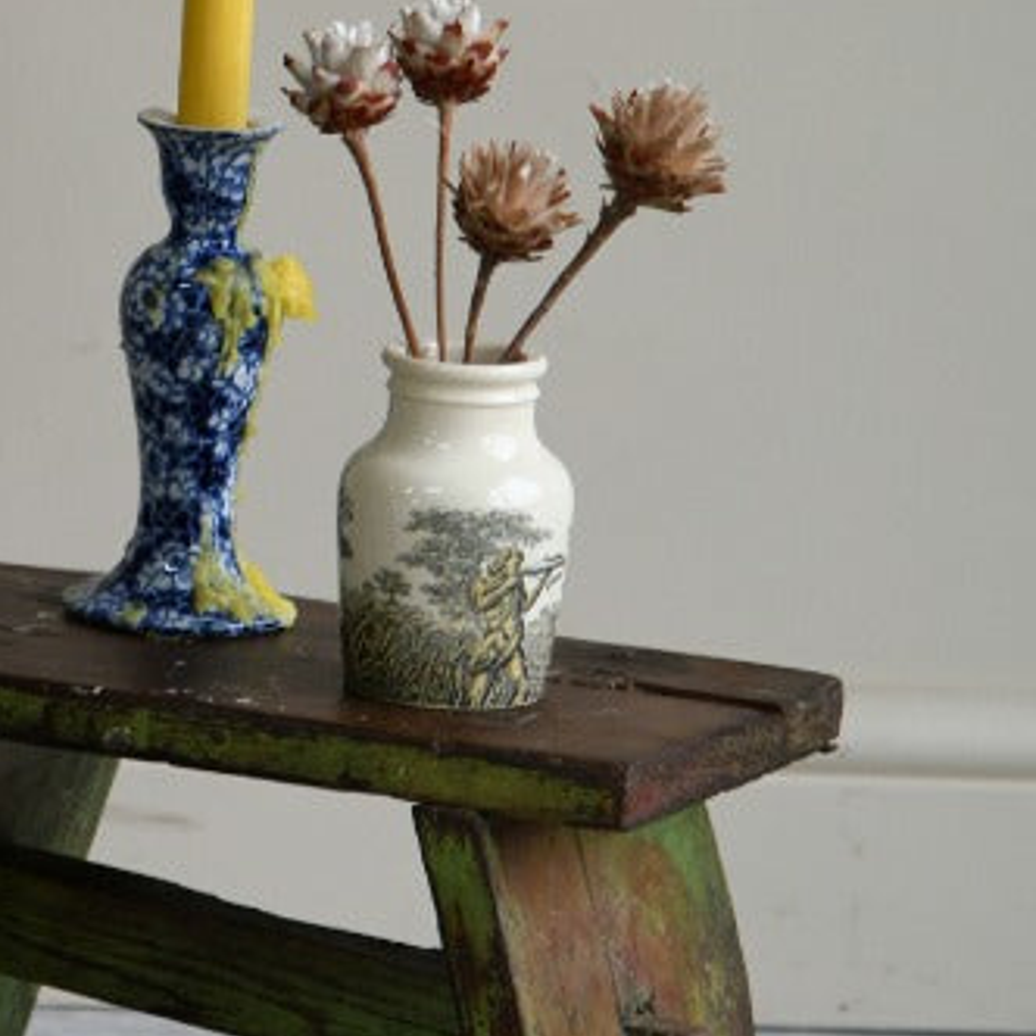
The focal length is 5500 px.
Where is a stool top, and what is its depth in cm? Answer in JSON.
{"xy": [298, 697], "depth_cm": 185.9}
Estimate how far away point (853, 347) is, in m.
2.307
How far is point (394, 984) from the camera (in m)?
1.884
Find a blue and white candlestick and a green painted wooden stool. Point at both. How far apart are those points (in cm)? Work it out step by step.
Blue and white candlestick: pixel (195, 397), depth: about 193.5 cm
Green painted wooden stool: pixel (485, 1012), depth: about 181.0 cm
Gap in the image plane: about 22.1 cm
Depth gap = 193.5 - 181.0 = 12.5 cm
Straight-line distance = sqrt(gap in the image plane^2 + depth gap^2) = sqrt(22.1^2 + 12.5^2) = 25.4 cm
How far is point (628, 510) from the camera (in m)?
2.315
